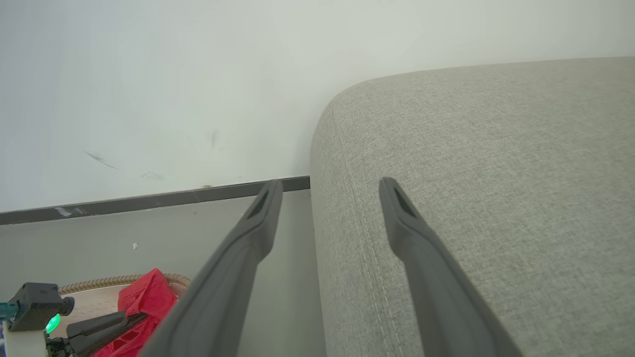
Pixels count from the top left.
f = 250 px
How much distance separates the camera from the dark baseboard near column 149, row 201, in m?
0.612

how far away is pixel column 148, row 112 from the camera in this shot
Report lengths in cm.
44.8

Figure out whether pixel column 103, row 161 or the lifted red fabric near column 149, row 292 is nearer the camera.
lifted red fabric near column 149, row 292

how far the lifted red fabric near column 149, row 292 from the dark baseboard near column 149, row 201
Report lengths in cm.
38.3

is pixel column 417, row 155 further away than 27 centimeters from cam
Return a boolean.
False

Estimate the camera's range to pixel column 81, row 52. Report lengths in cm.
36.3

